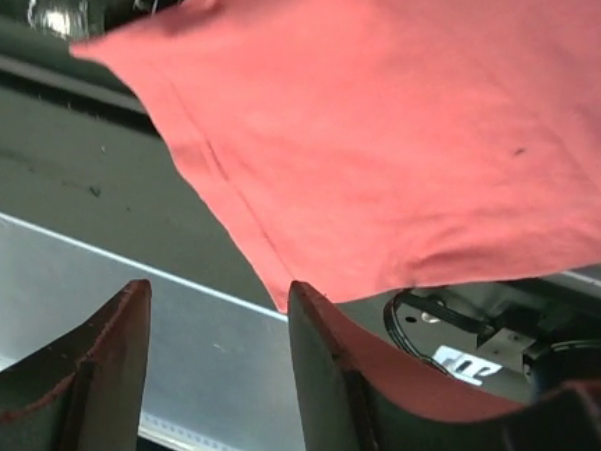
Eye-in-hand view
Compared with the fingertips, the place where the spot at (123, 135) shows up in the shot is higher.
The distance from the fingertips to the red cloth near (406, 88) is 10.9 cm.
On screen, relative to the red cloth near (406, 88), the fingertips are lower.
